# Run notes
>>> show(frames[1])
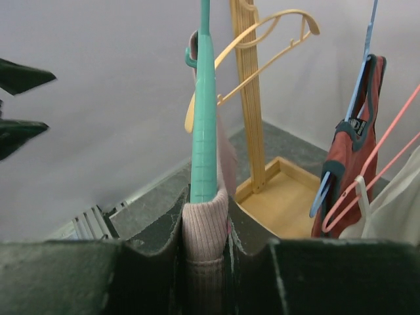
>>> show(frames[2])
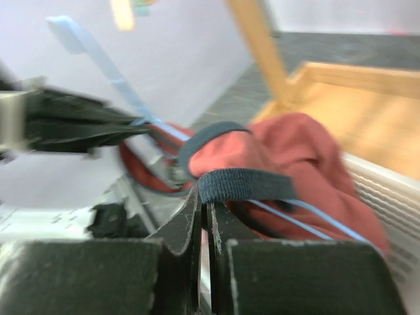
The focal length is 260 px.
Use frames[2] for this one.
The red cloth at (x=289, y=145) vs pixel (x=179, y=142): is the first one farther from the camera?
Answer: yes
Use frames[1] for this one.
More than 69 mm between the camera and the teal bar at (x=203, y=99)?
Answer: yes
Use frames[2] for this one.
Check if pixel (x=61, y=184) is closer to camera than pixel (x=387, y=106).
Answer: no
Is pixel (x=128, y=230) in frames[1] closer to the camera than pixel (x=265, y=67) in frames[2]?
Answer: no
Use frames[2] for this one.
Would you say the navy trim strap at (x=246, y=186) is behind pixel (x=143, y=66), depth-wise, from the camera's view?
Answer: no
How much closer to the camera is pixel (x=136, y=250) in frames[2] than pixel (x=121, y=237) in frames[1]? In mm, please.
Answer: 749 mm
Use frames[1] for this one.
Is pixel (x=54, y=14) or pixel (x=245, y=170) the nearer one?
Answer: pixel (x=54, y=14)
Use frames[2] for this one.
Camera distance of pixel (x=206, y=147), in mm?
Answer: 171 mm
